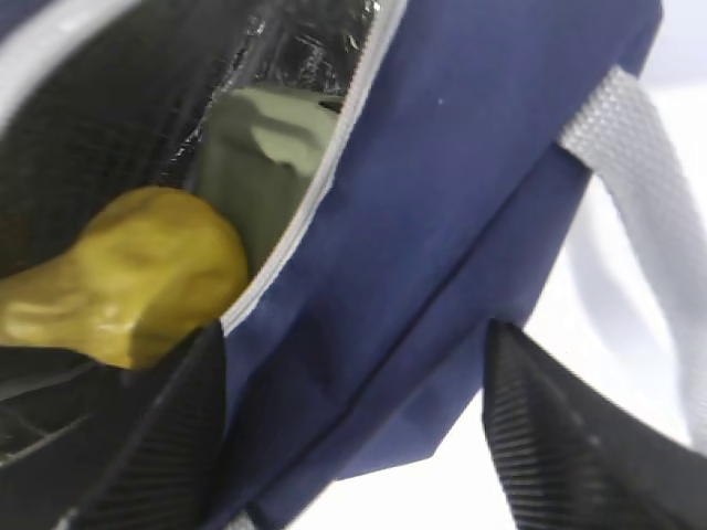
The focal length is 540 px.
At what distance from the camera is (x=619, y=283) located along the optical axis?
20.1 centimetres

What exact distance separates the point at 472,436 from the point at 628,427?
17.2 centimetres

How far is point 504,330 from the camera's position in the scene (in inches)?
4.33

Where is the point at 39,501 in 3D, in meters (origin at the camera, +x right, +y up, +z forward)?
(-0.035, -0.029, 0.060)

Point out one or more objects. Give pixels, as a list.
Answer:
- box (261, 167)
- pear (126, 289)

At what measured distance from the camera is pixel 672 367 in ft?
0.626

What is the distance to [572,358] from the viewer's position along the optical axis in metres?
0.213

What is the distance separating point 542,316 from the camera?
21.6cm

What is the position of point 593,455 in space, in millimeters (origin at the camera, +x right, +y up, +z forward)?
(31, -27, 71)

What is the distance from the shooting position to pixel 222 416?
11.6cm

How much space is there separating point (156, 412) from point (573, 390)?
66 millimetres

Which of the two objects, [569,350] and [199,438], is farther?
[569,350]

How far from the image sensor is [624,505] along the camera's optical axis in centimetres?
6.2

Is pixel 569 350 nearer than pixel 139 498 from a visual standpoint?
No

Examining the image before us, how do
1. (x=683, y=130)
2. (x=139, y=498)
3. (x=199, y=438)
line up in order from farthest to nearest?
(x=683, y=130) → (x=199, y=438) → (x=139, y=498)

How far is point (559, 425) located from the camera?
0.266ft

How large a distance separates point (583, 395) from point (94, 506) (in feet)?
0.232

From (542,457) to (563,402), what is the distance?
0.034ft
